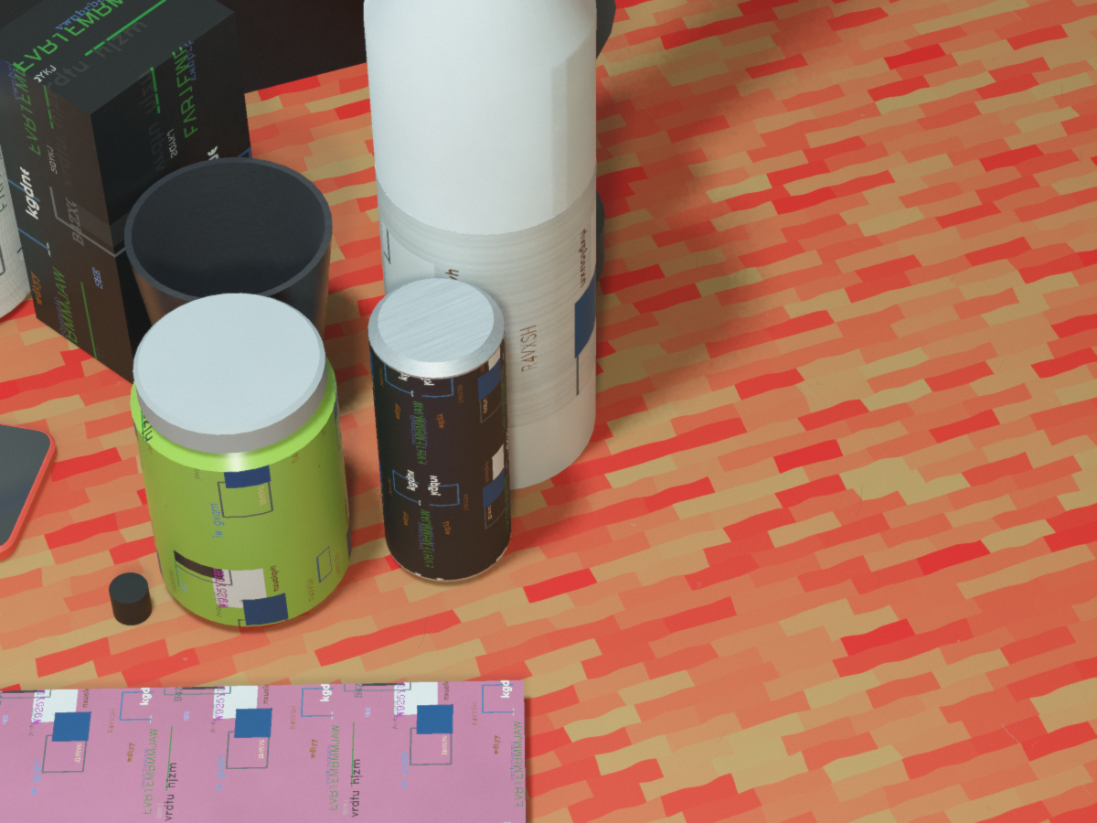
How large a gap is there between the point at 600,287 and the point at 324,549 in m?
0.216

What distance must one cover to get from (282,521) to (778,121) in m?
0.376

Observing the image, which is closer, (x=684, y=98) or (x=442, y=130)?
(x=442, y=130)

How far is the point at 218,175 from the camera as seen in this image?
1.226 m

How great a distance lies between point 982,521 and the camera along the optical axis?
1228 mm

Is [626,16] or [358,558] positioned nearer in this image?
[358,558]

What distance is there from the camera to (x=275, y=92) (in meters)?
1.411

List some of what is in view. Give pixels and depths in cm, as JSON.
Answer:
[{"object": "can", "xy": [441, 427], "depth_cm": 113.2}, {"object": "jar", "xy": [242, 459], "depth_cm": 111.5}]

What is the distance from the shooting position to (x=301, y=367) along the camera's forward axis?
1123 millimetres

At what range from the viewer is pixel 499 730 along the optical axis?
1144 millimetres

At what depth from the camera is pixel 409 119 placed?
109.3 centimetres

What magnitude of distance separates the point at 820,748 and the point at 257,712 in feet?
0.734

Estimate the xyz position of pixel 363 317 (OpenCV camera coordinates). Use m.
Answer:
(-0.084, -0.042, 1.311)

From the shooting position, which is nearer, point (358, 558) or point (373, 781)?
point (373, 781)

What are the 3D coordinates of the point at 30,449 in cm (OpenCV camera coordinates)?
(-22.3, 1.6, 125.0)

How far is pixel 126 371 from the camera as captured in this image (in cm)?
128.0

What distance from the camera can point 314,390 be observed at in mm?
1117

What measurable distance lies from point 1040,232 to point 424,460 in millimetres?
353
